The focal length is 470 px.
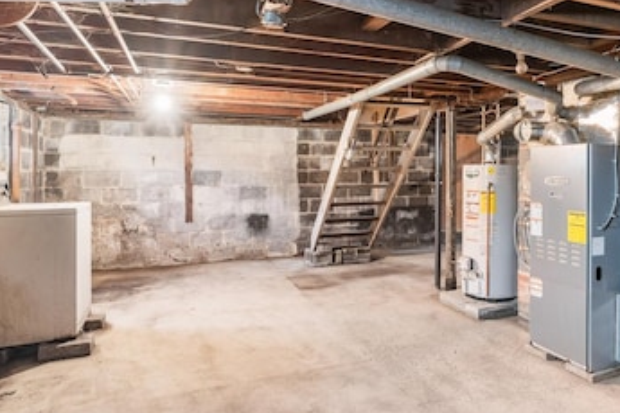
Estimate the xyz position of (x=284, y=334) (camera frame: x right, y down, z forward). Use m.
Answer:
(-0.16, 0.96, 3.74)

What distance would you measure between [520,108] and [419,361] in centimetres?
216

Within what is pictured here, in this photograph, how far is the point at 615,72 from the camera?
2.48m

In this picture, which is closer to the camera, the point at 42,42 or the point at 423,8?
the point at 423,8

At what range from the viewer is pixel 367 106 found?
189 inches

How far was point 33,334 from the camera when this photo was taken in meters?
3.41

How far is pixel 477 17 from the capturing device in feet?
7.26

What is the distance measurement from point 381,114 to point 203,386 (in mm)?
3680

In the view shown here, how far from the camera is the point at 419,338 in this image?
11.6ft

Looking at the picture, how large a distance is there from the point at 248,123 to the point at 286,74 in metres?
2.68

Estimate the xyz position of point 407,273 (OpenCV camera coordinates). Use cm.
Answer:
(120, 79, 563)

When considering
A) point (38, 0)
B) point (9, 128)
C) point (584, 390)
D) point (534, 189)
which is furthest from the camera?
point (9, 128)

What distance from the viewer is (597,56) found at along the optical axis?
241 cm

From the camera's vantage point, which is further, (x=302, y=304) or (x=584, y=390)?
(x=302, y=304)

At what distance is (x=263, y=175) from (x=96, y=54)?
3.69 meters

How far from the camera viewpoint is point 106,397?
113 inches

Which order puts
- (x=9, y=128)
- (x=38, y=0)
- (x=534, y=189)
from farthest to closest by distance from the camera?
(x=9, y=128) → (x=534, y=189) → (x=38, y=0)

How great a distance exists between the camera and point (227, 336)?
12.3 feet

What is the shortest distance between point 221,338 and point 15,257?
4.74 ft

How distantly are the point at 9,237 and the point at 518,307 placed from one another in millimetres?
3738

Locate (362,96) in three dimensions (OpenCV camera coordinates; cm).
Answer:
(48, -99, 409)

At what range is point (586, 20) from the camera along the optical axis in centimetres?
226

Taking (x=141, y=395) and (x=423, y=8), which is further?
(x=141, y=395)
